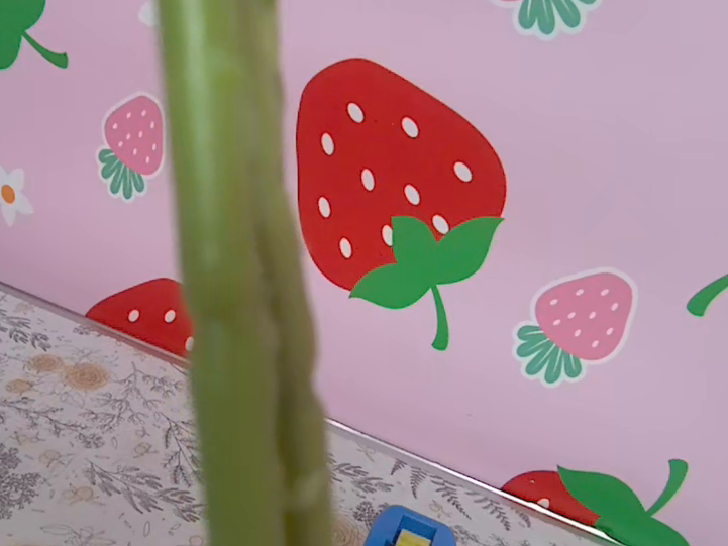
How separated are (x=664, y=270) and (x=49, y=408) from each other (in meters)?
0.479

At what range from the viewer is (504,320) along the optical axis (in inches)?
21.82

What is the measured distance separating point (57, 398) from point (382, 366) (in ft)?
0.921

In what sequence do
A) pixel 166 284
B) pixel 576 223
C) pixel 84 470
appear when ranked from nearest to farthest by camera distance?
1. pixel 84 470
2. pixel 576 223
3. pixel 166 284

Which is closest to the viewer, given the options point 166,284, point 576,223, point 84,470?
point 84,470

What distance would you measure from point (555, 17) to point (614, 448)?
0.986 ft

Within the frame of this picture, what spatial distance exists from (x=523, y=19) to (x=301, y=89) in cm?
16.9

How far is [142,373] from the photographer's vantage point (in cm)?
59.8

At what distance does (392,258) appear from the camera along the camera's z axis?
0.570m

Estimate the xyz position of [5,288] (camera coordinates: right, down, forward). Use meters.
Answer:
(-0.385, 0.015, 0.686)

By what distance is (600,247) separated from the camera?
0.516 metres

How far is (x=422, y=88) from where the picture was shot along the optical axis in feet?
1.725

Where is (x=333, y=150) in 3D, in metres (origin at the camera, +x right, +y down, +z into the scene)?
(-0.028, -0.089, 0.561)

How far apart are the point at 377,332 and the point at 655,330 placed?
0.695ft

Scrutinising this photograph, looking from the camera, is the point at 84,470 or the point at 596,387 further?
the point at 596,387

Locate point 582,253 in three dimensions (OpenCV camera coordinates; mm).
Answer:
(154, -10, 522)

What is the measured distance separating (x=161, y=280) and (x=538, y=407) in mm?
363

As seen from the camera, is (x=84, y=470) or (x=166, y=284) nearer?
(x=84, y=470)

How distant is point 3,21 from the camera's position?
62.2 cm

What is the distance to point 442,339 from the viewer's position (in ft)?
1.885

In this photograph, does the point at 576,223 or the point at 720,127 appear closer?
the point at 720,127

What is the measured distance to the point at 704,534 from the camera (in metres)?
0.546

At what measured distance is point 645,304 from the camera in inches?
20.39
